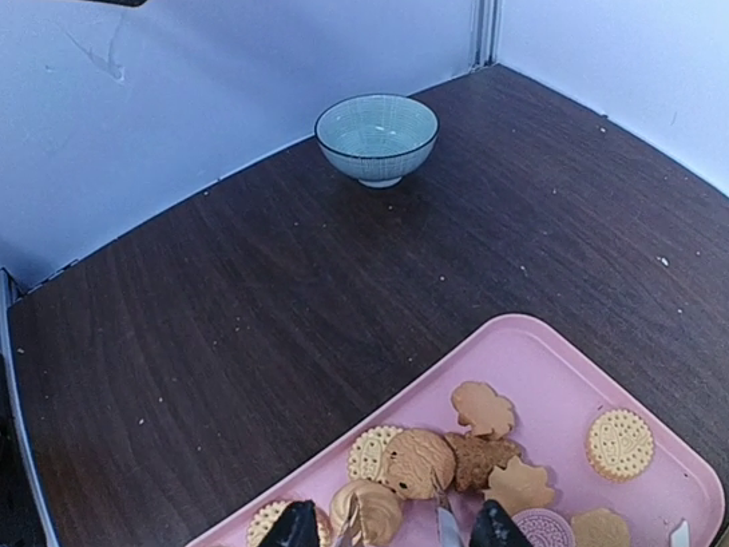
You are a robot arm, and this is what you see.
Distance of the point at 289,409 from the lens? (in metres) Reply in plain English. Looking through the camera, the point at 289,409 is about 0.291 m away.
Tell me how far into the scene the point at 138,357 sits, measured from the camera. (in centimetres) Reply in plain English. The camera is separated from the point at 138,357 by 32.2 cm.
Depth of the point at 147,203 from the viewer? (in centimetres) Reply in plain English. The point at 147,203 is at a depth of 47.4 cm.
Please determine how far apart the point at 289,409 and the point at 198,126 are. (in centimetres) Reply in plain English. The Euclidean distance from the point at 289,409 to the point at 198,126 measures 33.0 cm.
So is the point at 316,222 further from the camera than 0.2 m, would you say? Yes.
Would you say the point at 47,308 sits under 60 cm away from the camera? Yes.
